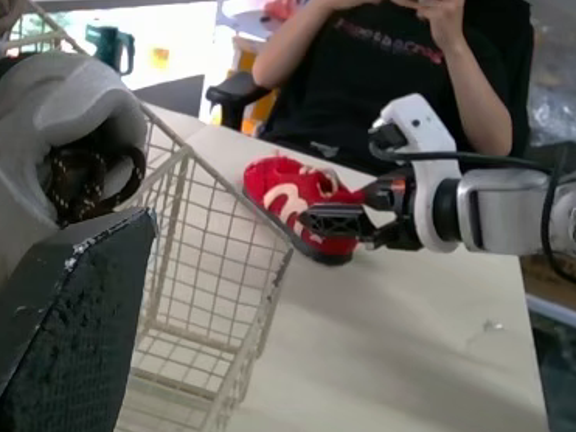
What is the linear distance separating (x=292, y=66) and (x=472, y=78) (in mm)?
408

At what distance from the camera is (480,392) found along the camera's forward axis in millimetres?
442

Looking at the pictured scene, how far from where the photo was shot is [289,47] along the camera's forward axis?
4.141ft

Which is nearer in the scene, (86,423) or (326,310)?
(86,423)

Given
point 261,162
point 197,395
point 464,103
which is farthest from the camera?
point 464,103

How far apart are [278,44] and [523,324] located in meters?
0.895

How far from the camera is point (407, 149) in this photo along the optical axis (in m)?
0.466

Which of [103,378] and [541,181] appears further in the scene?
[541,181]

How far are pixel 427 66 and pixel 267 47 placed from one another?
0.347m

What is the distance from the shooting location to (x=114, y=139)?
22.5cm

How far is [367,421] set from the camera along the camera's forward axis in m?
0.392

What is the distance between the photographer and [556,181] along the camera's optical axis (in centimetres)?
40.4

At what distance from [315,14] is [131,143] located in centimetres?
103.5

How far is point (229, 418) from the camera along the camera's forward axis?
14.34 inches

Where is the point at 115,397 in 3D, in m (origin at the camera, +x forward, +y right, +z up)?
(0.083, -0.023, -0.024)

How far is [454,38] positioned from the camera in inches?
39.46

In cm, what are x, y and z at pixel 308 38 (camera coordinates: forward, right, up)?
(124.1, 4.2, 37.1)

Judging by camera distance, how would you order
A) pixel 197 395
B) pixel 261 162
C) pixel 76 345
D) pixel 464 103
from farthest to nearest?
1. pixel 464 103
2. pixel 261 162
3. pixel 197 395
4. pixel 76 345

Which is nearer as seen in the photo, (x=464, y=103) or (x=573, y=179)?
(x=573, y=179)

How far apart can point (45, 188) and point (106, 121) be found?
32 mm

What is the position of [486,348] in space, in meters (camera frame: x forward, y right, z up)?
(0.493, 0.161, -0.107)

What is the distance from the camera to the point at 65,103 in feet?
0.695
